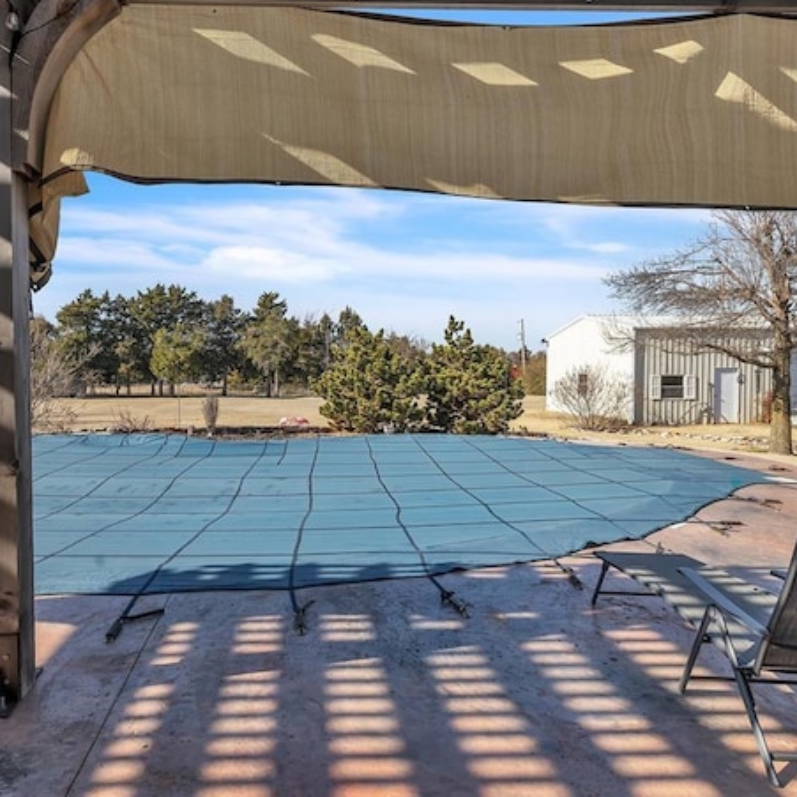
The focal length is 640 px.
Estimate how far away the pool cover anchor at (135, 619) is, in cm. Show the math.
Opposite edges: (104, 639), (163, 607)
Real span ~ 32.5 cm
Span in pixels = sqrt((163 - 104)**2 + (639 - 607)**2) = 67 px
Distance = focal length * real span / span in pixels = 640 * 32.5 / 67 = 310.4 cm
